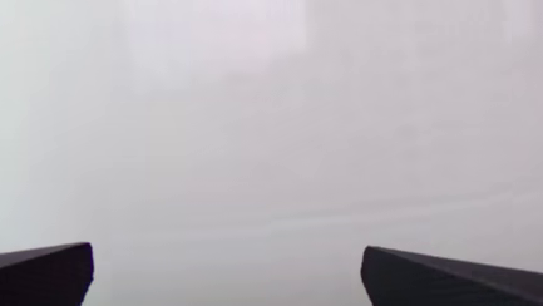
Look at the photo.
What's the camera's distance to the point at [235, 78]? 0.504 m
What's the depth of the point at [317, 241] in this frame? 0.528 m
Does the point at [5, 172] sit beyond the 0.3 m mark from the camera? Yes
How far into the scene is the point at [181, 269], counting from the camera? 0.571 m
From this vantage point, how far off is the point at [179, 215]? 0.555 m
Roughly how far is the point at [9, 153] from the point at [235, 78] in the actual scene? 0.391 m
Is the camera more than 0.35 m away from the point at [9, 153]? Yes
